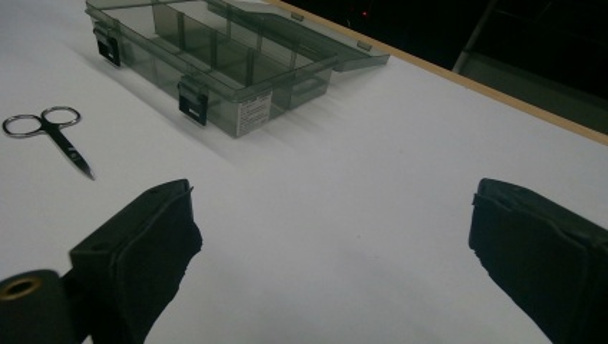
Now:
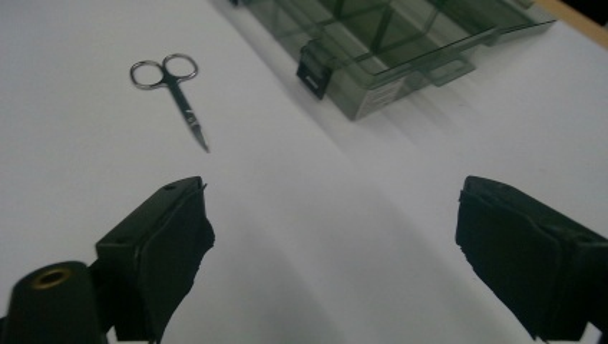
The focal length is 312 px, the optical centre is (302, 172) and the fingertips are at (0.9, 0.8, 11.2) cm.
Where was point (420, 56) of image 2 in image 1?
[277, 76]
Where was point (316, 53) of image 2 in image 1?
[189, 85]
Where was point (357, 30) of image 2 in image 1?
[233, 74]
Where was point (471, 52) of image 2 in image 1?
[324, 75]
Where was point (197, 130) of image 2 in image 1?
[81, 163]
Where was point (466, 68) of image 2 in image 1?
[321, 83]
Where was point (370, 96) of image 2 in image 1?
[243, 111]
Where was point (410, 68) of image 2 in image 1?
[272, 85]
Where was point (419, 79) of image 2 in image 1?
[287, 98]
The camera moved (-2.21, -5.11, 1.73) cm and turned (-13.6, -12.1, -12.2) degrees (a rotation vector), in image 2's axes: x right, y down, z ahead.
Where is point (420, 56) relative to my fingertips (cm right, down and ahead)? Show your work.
In image 1: (277, 76)
Lens distortion: small
With the camera's turn undone = (277, 76) rotated by (13.6, 12.1, 12.2) degrees = (376, -11)
Disparity in y = -11 - 56 = -67 px
Pixels from centre = -11 - 172 = -183 px
Depth = (focal length * move down - pixels from centre * move ahead) / disparity = (312 * (-5.11) - (-183) * 1.73) / (-67) = (-1594.32 - (-316.59)) / (-67) = -1277.73 / (-67) = 19.1 cm
Right of the camera = (x - centre x) * depth / focal length = (420 - 302) * 19.1 / 312 = 7.2 cm
Down from the camera = (y - centre y) * depth / focal length = (56 - 172) * 19.1 / 312 = -7.1 cm
From the fingertips = (right, down, depth) - fingertips = (7.2, -7.1, 19.1) - (0.9, 0.8, 11.2) = (6.3, -7.9, 7.9) cm
Between the fingers? no
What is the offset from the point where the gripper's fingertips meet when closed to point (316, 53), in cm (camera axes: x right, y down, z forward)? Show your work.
In image 1: (189, 85)
Lens distortion: small
With the camera's turn undone = (189, 85) rotated by (13.6, 12.1, 12.2) degrees = (281, -12)
Disparity in y = -12 - 53 = -65 px
Pixels from centre = -12 - 172 = -184 px
Depth = (focal length * move down - pixels from centre * move ahead) / disparity = (312 * (-5.11) - (-184) * 1.73) / (-65) = (-1594.32 - (-318.32)) / (-65) = -1276 / (-65) = 19.6 cm
Right of the camera = (x - centre x) * depth / focal length = (316 - 302) * 19.6 / 312 = 0.9 cm
Down from the camera = (y - centre y) * depth / focal length = (53 - 172) * 19.6 / 312 = -7.5 cm
From the fingertips = (right, down, depth) - fingertips = (0.9, -7.5, 19.6) - (0.9, 0.8, 11.2) = (0.0, -8.3, 8.4) cm
Between the fingers? no
